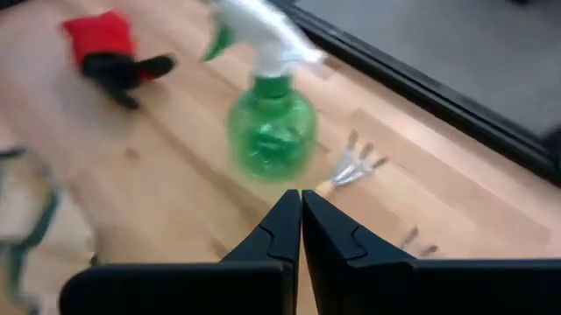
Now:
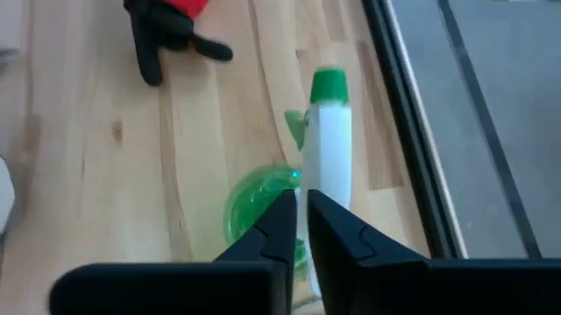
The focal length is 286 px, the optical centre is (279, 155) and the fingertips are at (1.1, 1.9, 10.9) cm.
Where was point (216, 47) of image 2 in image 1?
[158, 61]
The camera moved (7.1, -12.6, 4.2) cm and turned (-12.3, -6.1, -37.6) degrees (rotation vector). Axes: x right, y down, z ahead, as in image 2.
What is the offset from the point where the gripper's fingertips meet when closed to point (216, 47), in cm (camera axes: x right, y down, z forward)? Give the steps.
Same point in image 1: (158, 61)
Lens distortion: small
Without the rotation = (158, 61) rotated by (12.3, 6.1, 37.6) degrees = (288, -58)
Parallax in y = -58 - 47 = -105 px
Pixels from centre = -58 - 155 = -213 px
Depth = (focal length * move down - pixels from centre * move ahead) / parallax = (286 * (-12.6) - (-213) * 4.2) / (-105) = (-3603.6 - (-894.6)) / (-105) = -2709 / (-105) = 25.8 cm
Right of the camera = (x - centre x) * depth / focal length = (216 - 279) * 25.8 / 286 = -5.7 cm
Down from the camera = (y - centre y) * depth / focal length = (47 - 155) * 25.8 / 286 = -9.7 cm
From the fingertips = (right, down, depth) - fingertips = (-5.7, -9.7, 25.8) - (1.1, 1.9, 10.9) = (-6.8, -11.6, 14.9) cm
If I closed now, would that point be between the fingertips? no
